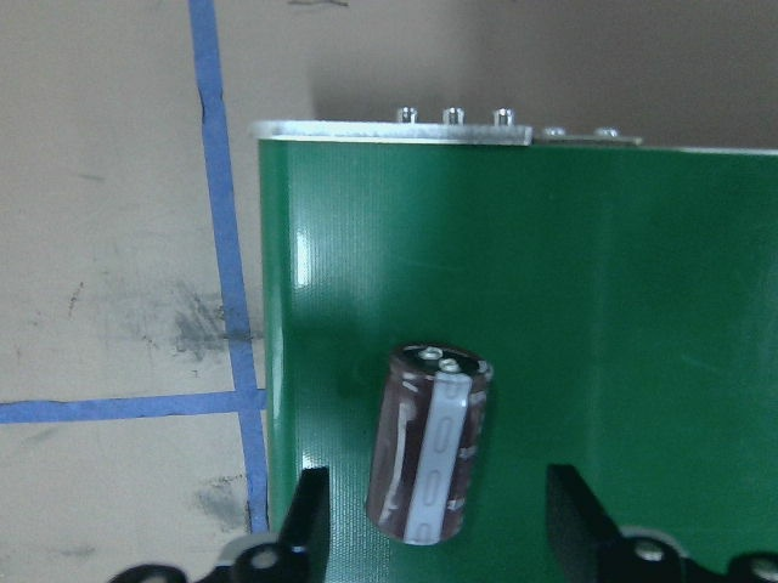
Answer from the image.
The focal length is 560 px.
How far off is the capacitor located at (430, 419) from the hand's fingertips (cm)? 2.2
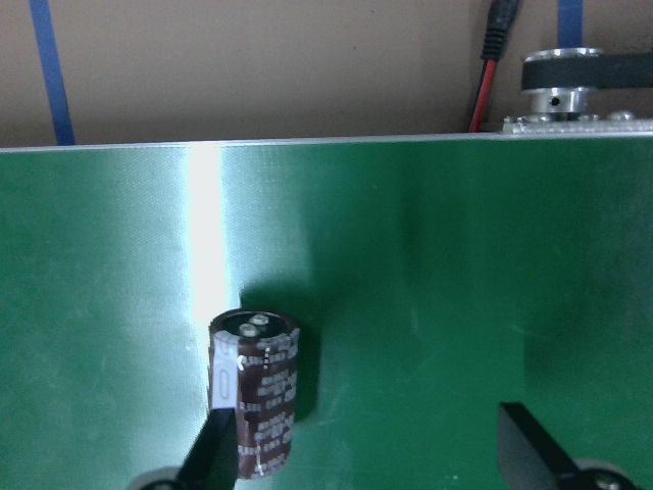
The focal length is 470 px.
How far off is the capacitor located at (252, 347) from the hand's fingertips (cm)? 4.6
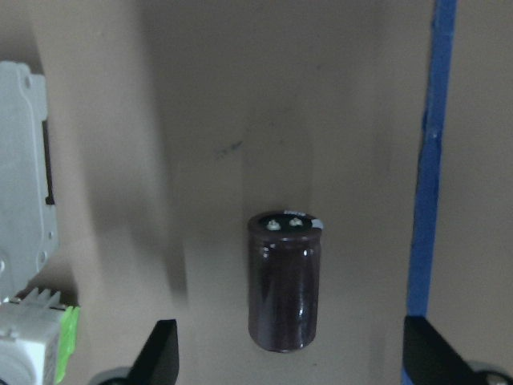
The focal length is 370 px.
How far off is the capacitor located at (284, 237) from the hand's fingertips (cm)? 4.6
